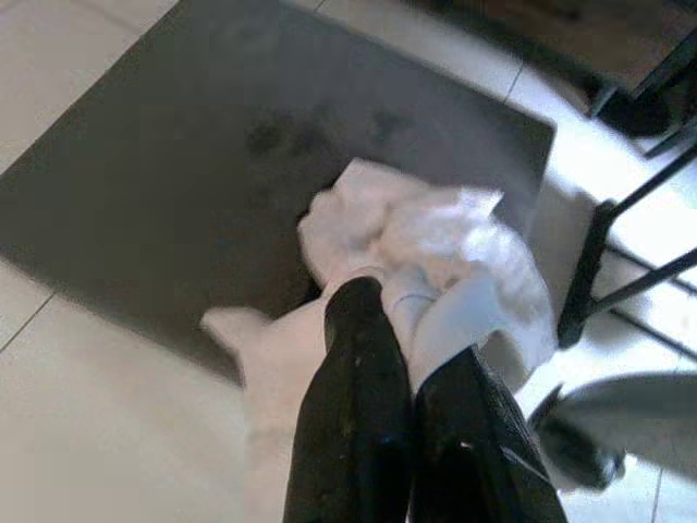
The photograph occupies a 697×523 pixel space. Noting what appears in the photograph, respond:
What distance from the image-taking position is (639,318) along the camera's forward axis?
3.431 feet

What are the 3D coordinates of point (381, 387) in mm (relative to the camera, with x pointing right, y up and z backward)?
(4, -18, -63)

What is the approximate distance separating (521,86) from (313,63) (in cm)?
72.8

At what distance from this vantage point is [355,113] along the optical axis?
1.778ft

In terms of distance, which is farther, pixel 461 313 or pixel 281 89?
pixel 281 89

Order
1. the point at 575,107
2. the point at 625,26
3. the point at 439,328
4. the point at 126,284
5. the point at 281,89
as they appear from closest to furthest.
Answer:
1. the point at 439,328
2. the point at 126,284
3. the point at 281,89
4. the point at 625,26
5. the point at 575,107

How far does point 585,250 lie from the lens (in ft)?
3.388

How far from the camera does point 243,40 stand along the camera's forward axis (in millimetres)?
566

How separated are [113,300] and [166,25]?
365mm

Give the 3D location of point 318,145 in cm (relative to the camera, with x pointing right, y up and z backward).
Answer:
(-4.3, 13.6, -51.6)

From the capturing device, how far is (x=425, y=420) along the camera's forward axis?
0.062 metres

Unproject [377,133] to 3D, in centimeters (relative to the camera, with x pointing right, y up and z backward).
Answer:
(2.7, 15.5, -53.4)

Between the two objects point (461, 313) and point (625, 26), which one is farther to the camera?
point (625, 26)

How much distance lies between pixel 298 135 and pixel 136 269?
232 millimetres

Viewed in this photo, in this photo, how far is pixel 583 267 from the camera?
3.348ft

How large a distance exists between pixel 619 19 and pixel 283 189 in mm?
900

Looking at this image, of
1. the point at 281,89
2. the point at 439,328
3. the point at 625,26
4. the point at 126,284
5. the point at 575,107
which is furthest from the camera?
the point at 575,107

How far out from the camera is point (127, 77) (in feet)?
1.713

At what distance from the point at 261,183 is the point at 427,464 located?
45.8 centimetres

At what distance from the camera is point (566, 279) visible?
984 millimetres

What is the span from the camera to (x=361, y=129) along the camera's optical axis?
533 mm

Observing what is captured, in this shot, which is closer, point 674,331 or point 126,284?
point 126,284
